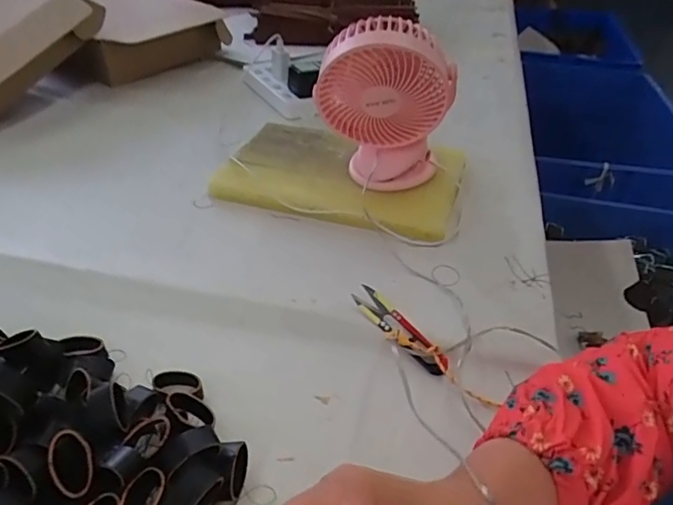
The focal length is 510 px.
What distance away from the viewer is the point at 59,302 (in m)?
0.467

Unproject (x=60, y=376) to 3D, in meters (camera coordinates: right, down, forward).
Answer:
(-0.217, 0.098, 0.398)

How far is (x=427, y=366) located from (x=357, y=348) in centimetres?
6.1

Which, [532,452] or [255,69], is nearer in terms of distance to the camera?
[532,452]

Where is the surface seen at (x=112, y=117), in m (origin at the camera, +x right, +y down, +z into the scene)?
(-0.355, -0.214, 0.805)

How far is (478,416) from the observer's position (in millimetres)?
394

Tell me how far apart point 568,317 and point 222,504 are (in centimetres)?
101.3

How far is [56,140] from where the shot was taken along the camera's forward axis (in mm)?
757

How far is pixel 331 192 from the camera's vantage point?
0.592 meters

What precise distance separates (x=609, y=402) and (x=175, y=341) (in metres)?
0.328

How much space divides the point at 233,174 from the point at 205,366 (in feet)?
0.849

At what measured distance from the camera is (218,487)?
0.319m

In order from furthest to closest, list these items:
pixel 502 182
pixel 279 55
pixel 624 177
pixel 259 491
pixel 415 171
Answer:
pixel 624 177 > pixel 279 55 > pixel 502 182 > pixel 415 171 > pixel 259 491

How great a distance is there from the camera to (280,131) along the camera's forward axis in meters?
0.698

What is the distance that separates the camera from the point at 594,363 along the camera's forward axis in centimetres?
34.8

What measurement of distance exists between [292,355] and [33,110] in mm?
633

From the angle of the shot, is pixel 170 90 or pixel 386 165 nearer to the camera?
pixel 386 165

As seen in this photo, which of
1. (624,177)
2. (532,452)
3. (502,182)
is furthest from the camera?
(624,177)

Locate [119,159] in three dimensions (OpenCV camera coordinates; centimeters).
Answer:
(-32.4, -13.8, 75.4)

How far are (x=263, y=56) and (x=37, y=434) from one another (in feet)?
2.202

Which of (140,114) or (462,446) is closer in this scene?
(462,446)

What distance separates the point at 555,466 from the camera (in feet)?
0.924

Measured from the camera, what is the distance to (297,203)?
1.896 ft
